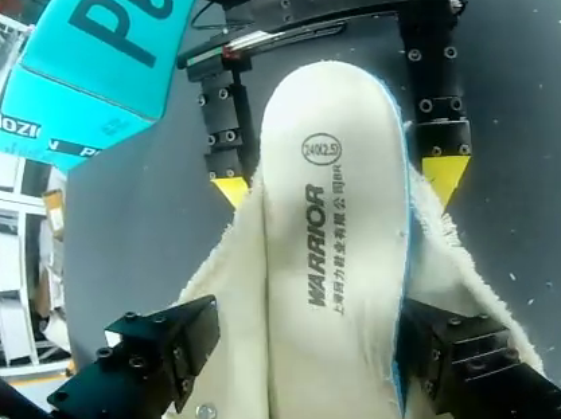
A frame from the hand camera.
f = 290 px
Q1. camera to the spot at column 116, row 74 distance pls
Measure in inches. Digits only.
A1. 8.7

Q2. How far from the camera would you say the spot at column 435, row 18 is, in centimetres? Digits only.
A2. 8.6

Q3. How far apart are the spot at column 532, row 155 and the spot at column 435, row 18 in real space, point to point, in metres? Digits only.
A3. 0.108

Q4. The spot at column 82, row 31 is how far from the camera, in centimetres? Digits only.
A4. 17.7

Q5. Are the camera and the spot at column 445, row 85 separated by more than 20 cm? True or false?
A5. False

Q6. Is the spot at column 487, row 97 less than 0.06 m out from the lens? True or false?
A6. False

